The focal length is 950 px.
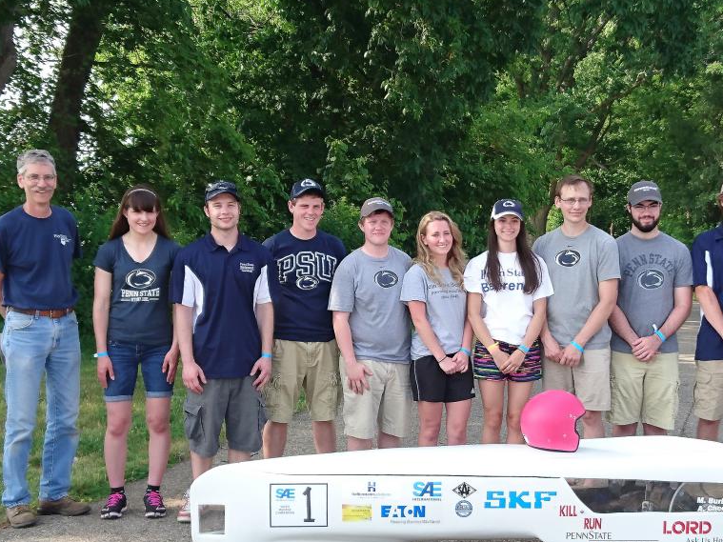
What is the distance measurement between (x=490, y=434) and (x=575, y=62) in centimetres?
3059

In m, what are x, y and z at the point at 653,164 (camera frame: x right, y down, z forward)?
(12.02, -4.38, 38.80)

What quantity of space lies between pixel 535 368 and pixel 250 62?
14532 millimetres

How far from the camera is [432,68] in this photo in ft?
48.9

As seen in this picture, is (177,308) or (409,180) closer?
(177,308)

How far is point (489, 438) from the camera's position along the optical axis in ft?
19.0

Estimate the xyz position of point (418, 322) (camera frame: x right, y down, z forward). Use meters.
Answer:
(0.33, 0.30, 5.54)

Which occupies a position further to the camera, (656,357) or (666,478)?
(656,357)

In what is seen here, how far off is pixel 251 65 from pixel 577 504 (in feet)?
51.2

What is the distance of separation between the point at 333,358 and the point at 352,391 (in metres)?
0.35

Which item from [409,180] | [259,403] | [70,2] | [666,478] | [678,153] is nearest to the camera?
[666,478]

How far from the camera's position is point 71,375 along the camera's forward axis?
5.71m

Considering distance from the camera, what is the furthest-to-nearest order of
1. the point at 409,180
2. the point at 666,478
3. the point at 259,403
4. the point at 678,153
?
the point at 678,153 → the point at 409,180 → the point at 259,403 → the point at 666,478

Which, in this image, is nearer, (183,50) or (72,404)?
(72,404)

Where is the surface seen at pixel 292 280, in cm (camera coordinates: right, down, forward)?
(-41, 6, 575)

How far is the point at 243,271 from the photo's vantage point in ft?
18.0

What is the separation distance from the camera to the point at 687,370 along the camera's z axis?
12.3 m

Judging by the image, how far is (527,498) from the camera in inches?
181

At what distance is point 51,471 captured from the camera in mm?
5752

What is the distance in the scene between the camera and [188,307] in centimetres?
540

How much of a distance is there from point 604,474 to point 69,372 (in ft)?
10.3

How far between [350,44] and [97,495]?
41.0 feet

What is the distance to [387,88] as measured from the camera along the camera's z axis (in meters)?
15.8
